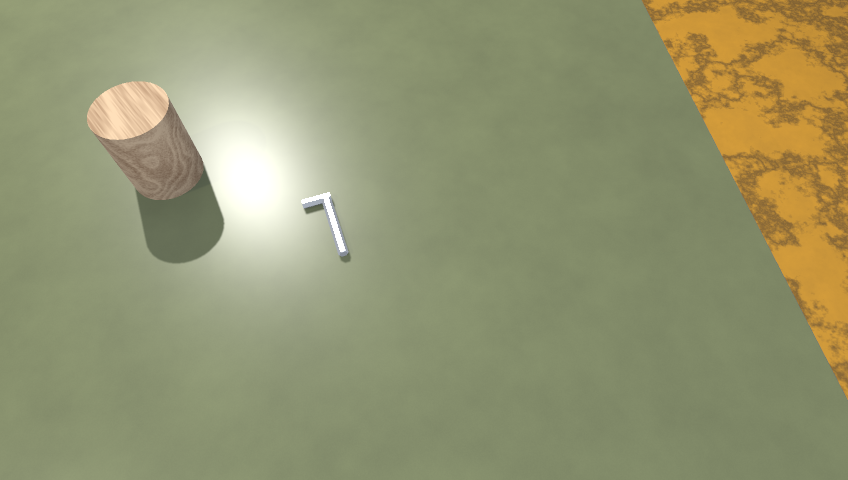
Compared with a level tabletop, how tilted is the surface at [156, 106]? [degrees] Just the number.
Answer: 0
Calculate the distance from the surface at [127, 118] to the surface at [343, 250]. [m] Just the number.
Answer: 0.183
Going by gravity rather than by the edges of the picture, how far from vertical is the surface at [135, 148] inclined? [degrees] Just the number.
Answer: 0
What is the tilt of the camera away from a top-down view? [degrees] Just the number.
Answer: 31
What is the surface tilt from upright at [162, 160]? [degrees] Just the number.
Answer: 0
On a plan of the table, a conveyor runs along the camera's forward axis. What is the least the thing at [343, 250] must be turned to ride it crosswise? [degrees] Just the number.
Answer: 71
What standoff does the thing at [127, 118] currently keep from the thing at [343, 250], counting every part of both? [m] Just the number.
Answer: 0.093
